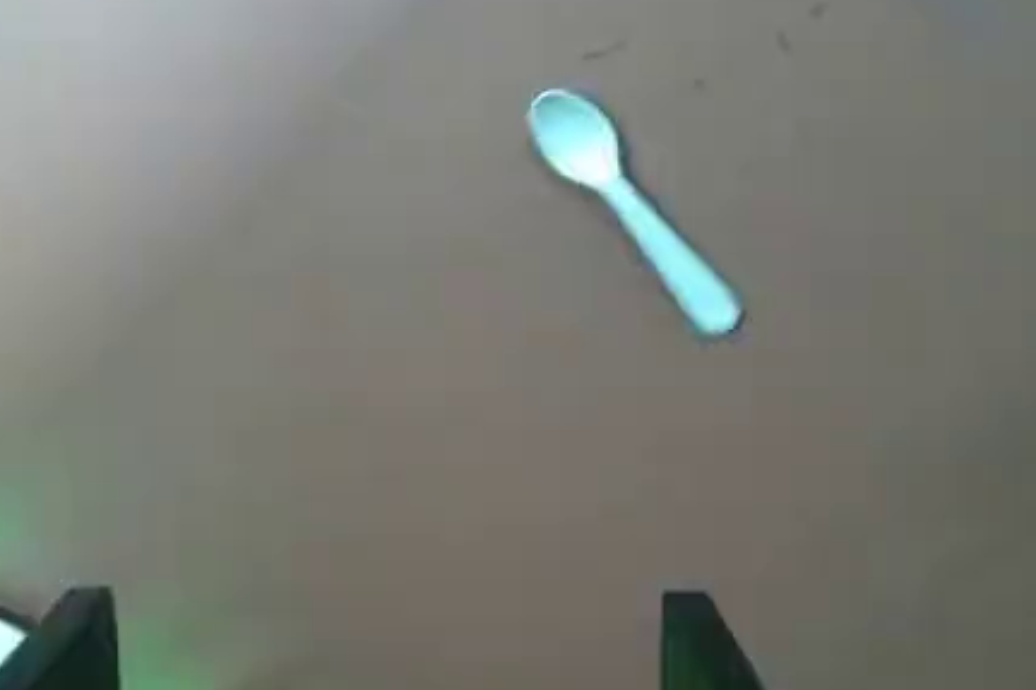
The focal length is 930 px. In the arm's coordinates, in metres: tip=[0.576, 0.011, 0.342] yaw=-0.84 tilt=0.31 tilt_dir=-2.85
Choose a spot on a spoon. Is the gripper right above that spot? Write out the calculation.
Spoon: at (575, 138)
Going straight down, the gripper lands at: (522, 126)
Gap right in the image ≈ 0.026 m
Gap up in the image ≈ -0.005 m
Image right, in the arm's axes = (cos(yaw), sin(yaw)) = (cos(-0.84), sin(-0.84)) = (0.667, -0.745)
Image up, in the arm's axes = (-sin(yaw), cos(yaw)) = (0.745, 0.667)
Move = gap right × image right + gap up × image up = 0.026 × (0.667, -0.745) + (-0.005) × (0.745, 0.667) = (0.014, -0.023) m
Target = tip + move = (0.576, 0.011) + (0.014, -0.023) = (0.590, -0.012) m
Length of the move = √(0.014² + (-0.023)²) = 0.027 m
Lined up (within 0.02 m)? 0.027 ≥ 0.02, so no
